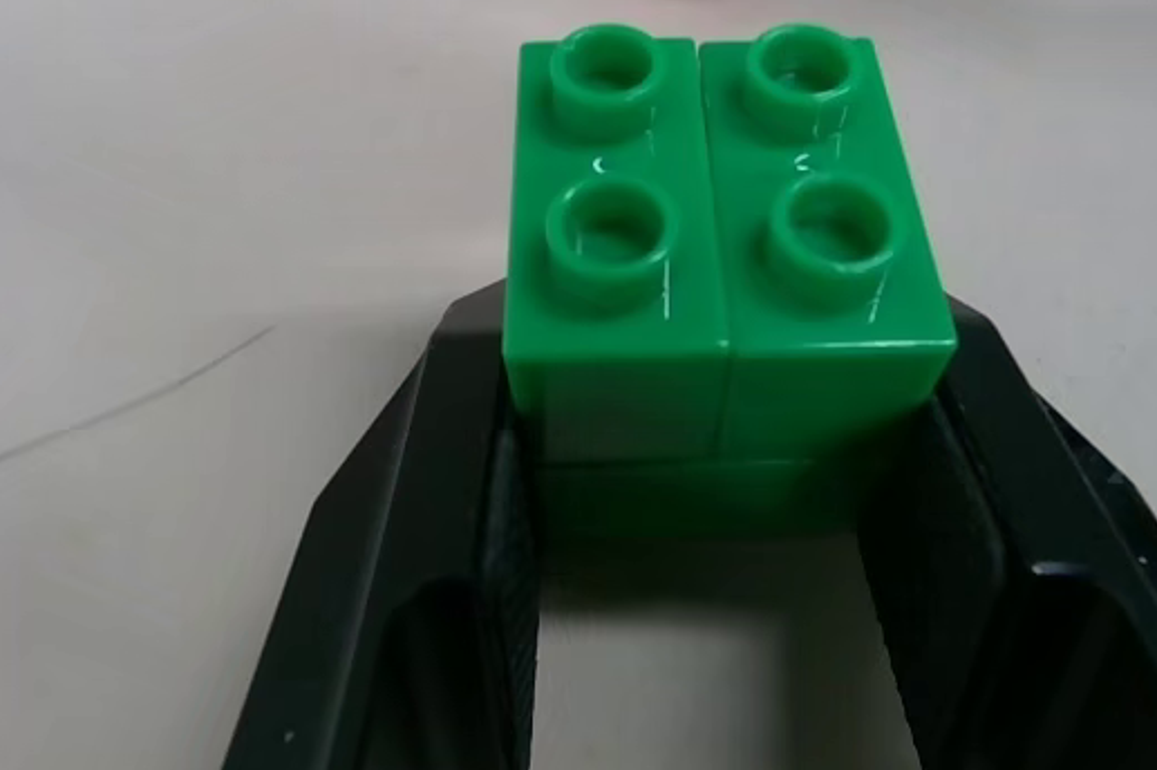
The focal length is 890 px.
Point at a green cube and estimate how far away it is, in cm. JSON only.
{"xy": [614, 327], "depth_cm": 6.6}
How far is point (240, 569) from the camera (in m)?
0.087
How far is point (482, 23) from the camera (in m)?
0.139
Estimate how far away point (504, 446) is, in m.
0.069
